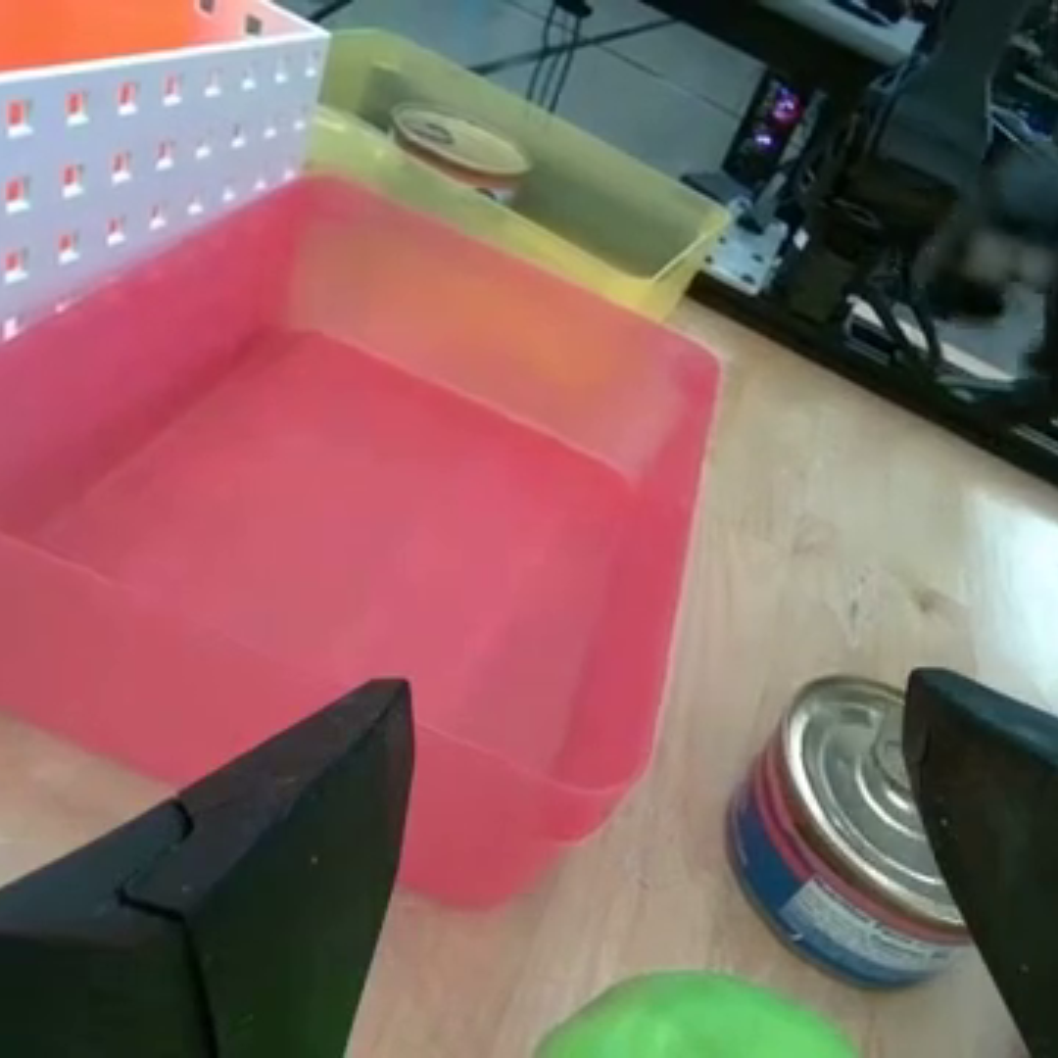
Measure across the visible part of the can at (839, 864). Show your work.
Actual span ≈ 8.1 cm
Opposite edges: (793, 699), (873, 985)
Apparent span = √((873 − 793)² + (985 − 699)²) = 297 px
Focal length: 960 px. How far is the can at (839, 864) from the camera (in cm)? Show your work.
Depth = focal length × actual span / apparent span = 960 × 8.1 / 297 = 26.2 cm
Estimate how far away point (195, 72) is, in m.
0.285
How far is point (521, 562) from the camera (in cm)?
35.7
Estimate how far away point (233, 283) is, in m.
0.355
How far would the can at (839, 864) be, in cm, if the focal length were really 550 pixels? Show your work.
Depth = focal length × actual span / apparent span = 550 × 8.1 / 297 = 15.0 cm
